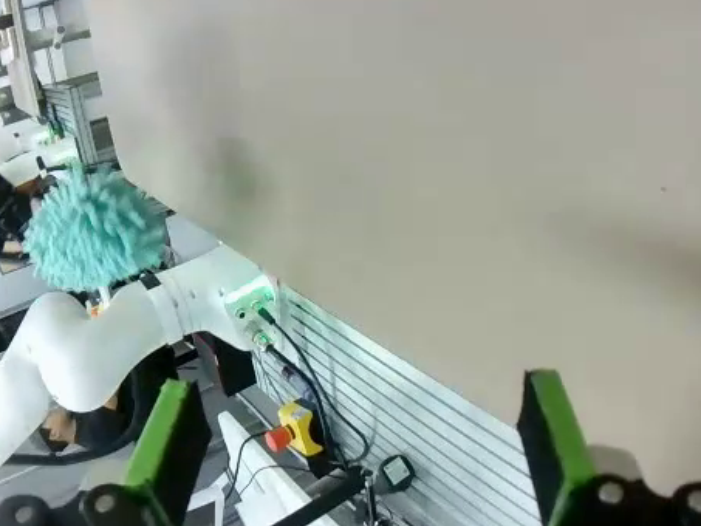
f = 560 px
Question: Would you say the surface at [121, 25] or the surface at [387, 127] is farther from the camera?
Answer: The surface at [121, 25]

Question: how far behind the surface at [697, 514], depth-wise, is the surface at [635, 186]? In mm, please.
Answer: 142 mm

Question: Compute the depth of the surface at [658, 71] in camera coordinates. In mm, please.
Answer: 193 mm

Question: The surface at [629, 257] — depth? In mm, please.
Answer: 238 mm

Question: Checking: how far is the surface at [116, 27] from my camera right now? In mm, please.
Answer: 701 mm

Question: how far is it the surface at [697, 514] to the surface at [658, 71]
In mm, please.
Answer: 177 mm

